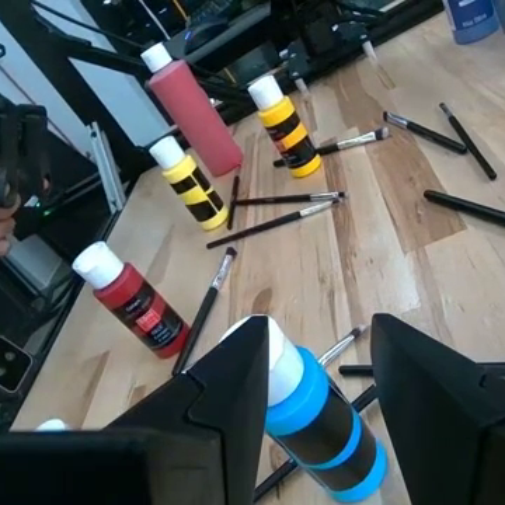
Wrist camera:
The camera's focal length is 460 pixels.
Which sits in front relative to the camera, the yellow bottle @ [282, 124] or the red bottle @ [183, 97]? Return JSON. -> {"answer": "yellow bottle"}
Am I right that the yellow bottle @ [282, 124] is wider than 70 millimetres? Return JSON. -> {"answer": false}
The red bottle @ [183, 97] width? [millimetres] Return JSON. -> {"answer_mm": 50}
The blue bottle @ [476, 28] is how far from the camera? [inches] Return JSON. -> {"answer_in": 19.6}
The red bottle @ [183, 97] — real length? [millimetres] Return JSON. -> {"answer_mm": 163}
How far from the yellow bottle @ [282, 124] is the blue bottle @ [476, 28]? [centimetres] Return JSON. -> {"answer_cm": 25.6}
